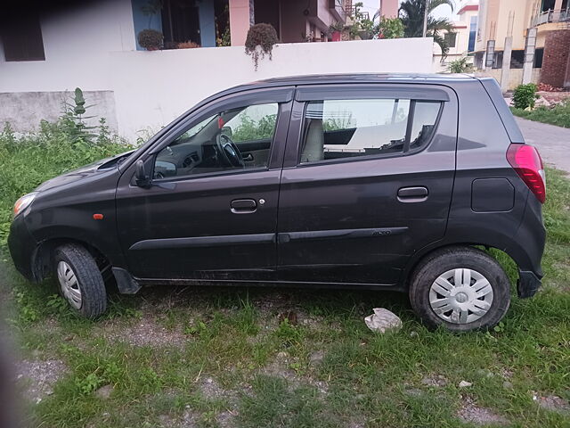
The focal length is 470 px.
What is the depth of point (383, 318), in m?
3.31
